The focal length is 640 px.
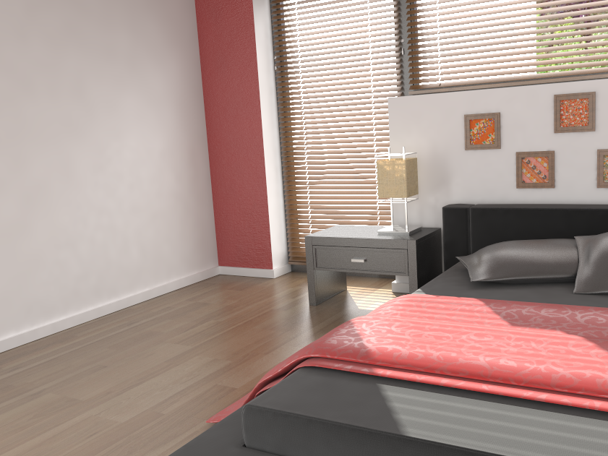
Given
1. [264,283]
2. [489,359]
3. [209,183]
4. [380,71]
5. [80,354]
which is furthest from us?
[209,183]

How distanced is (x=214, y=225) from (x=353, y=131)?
4.26 feet

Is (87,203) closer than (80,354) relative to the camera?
No

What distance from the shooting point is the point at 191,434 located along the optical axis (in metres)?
2.29

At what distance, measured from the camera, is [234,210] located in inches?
186

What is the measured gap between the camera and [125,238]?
409 cm

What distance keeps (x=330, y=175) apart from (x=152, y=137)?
124 cm

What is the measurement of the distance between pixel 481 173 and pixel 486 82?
583mm

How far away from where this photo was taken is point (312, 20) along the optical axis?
4.35m

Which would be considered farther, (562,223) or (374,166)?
(374,166)

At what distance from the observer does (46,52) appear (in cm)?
357

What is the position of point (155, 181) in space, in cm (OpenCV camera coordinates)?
(-99, -31, 430)

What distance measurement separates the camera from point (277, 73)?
4.55 meters

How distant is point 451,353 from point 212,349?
1579mm

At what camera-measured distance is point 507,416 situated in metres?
1.59

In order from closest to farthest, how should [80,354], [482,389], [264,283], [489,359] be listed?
1. [482,389]
2. [489,359]
3. [80,354]
4. [264,283]

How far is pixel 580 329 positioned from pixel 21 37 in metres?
3.07

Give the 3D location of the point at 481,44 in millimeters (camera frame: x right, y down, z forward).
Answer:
(1051, -1085, 3779)

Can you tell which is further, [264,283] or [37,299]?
[264,283]

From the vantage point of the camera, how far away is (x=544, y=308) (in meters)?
2.32

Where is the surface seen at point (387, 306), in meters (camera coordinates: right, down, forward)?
(0.33, 0.31, 2.55)

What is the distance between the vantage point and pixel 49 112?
142 inches

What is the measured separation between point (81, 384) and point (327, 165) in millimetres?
2336
